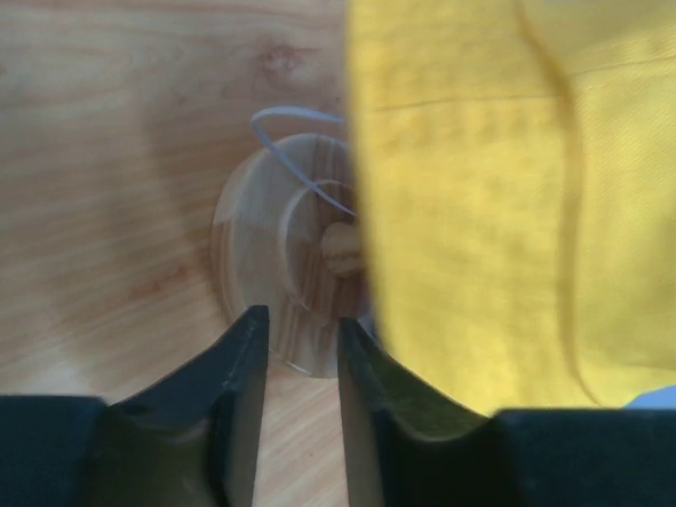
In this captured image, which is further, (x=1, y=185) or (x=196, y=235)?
(x=196, y=235)

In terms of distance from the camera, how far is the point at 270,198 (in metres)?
0.286

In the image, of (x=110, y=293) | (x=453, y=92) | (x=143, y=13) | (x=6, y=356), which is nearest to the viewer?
(x=453, y=92)

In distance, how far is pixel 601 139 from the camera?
121mm

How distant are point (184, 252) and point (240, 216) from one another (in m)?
0.036

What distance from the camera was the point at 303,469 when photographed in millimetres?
306

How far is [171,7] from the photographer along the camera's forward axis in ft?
0.900

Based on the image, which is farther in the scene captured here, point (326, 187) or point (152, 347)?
point (326, 187)

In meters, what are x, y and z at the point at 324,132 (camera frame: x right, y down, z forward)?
(-0.011, -0.086, 0.353)

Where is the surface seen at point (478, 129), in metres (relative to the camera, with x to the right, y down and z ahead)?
(0.034, -0.030, 0.124)

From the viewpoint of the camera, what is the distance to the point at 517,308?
0.445 feet

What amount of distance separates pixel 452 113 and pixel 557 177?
0.098ft

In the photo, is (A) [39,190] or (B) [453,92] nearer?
(B) [453,92]

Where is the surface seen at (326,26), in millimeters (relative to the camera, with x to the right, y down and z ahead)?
(-9, -169, 370)

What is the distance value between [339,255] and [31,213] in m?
0.173

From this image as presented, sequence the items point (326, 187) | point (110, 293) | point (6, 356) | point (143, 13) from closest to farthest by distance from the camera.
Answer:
1. point (6, 356)
2. point (110, 293)
3. point (143, 13)
4. point (326, 187)

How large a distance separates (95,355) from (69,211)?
0.225ft

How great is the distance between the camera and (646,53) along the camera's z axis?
11.9cm

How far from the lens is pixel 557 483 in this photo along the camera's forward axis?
1.27 inches

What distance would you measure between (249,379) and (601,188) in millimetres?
94

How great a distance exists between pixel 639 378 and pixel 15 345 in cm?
23.0

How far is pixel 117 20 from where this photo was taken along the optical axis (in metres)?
0.250

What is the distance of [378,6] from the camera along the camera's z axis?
0.437 ft
